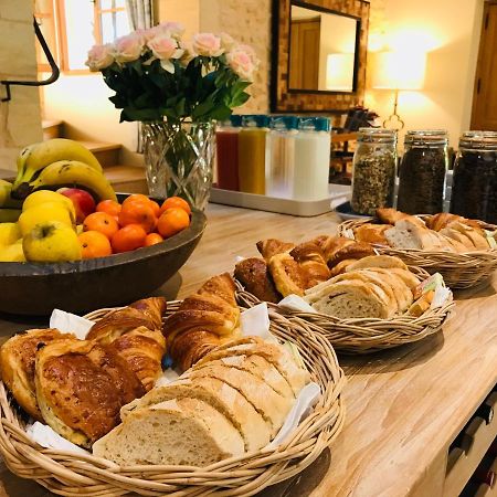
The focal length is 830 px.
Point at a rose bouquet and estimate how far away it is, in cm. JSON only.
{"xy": [175, 73], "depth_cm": 160.9}
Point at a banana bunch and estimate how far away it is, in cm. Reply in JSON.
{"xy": [60, 169], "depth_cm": 140.8}
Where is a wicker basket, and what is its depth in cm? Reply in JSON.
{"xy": [362, 326], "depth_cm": 108.1}
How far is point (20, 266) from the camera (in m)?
1.11
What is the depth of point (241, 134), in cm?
196.9
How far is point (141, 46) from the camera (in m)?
1.57
